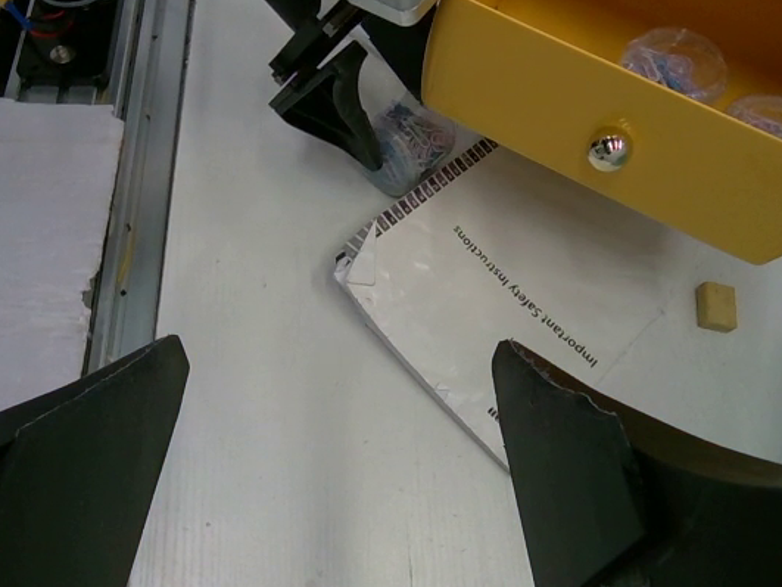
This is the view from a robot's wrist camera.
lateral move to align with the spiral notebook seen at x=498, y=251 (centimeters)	right by 10.2
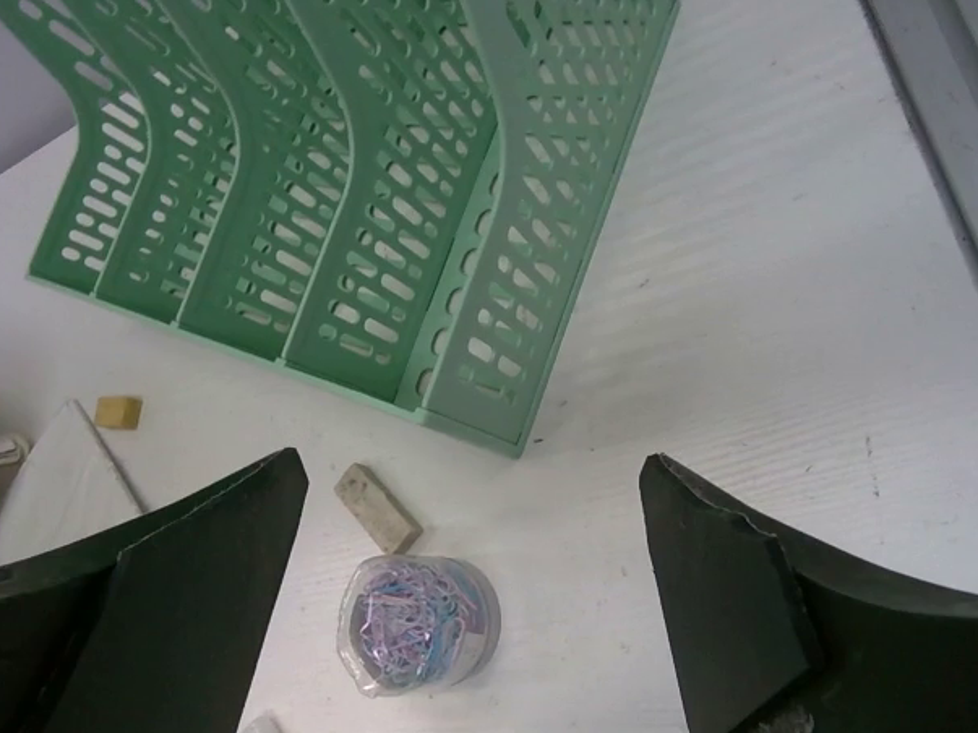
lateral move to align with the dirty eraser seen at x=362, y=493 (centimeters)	left by 6.7
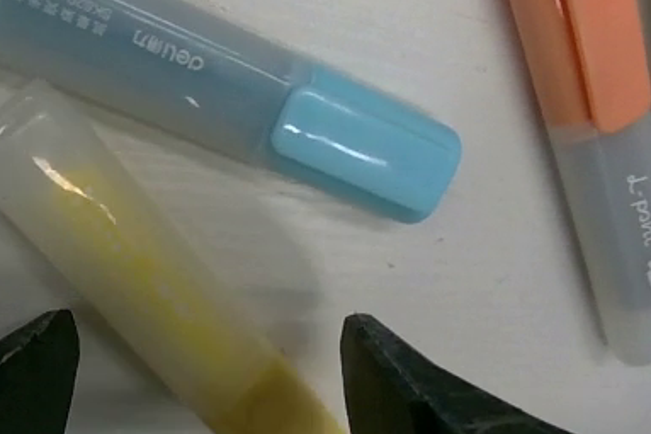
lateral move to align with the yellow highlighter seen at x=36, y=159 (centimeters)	left by 3.3
